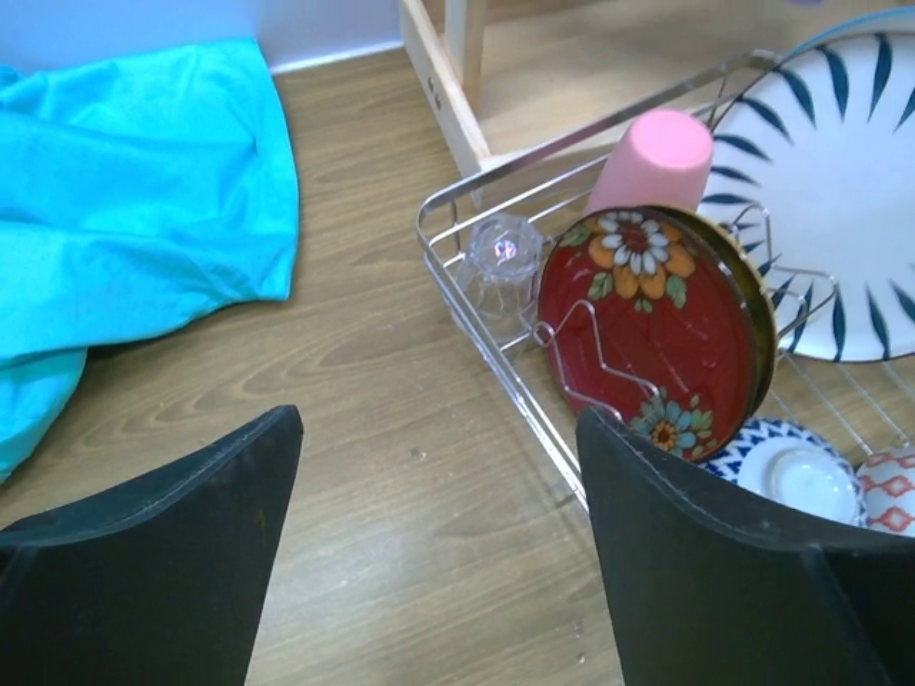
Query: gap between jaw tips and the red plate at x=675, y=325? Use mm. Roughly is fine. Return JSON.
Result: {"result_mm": 213}
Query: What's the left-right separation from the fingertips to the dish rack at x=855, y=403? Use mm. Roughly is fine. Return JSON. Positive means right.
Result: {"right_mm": 304}
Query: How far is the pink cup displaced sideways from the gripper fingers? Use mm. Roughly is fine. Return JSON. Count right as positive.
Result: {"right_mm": 125}
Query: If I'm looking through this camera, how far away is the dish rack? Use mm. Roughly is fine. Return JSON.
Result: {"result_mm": 417}
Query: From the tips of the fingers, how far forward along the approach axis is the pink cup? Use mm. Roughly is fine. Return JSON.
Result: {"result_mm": 217}
